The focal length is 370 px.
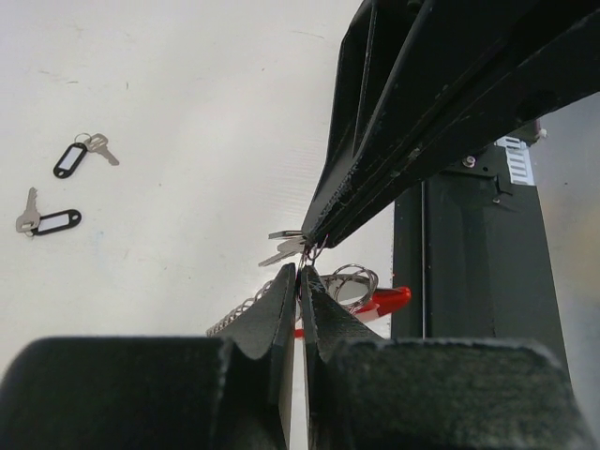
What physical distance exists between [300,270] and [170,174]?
30.8 centimetres

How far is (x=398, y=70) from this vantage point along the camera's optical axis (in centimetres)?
9.1

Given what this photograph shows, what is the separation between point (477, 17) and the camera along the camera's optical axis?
0.078 meters

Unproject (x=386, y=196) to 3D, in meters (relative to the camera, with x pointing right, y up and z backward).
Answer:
(0.027, 0.011, -0.117)

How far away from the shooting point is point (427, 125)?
9.9 centimetres

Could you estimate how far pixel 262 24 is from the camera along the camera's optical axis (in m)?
0.528

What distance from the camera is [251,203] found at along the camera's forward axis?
1.309 feet

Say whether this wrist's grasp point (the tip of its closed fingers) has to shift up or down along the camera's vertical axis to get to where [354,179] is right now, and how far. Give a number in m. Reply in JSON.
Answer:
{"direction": "up", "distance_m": 0.033}

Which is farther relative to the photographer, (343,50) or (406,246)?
(406,246)

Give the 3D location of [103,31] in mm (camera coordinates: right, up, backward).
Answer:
(-273, 275, -501)

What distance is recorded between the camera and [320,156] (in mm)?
433

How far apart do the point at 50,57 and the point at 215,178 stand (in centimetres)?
29.2

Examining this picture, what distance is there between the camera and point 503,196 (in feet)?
1.374

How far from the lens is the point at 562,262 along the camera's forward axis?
1.274 ft

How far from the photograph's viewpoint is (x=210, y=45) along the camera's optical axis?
502 mm

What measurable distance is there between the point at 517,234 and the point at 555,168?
118mm

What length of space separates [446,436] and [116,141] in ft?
1.542

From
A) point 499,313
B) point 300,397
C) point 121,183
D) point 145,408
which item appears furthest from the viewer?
point 121,183

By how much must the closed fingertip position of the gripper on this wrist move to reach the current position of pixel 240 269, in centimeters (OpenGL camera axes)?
(-5.9, -2.1, -21.6)

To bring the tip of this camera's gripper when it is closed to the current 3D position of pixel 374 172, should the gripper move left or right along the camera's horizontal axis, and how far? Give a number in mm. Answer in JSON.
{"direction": "right", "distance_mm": 24}

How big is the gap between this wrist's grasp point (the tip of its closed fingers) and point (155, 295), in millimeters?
247

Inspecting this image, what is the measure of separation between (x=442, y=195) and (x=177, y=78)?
0.361 meters

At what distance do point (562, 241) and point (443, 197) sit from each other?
0.135 metres

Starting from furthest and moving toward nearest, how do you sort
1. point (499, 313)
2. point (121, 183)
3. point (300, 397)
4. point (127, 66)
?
point (127, 66) → point (121, 183) → point (499, 313) → point (300, 397)

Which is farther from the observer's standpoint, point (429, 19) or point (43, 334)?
point (43, 334)

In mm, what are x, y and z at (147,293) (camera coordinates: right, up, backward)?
(-147, -60, -349)
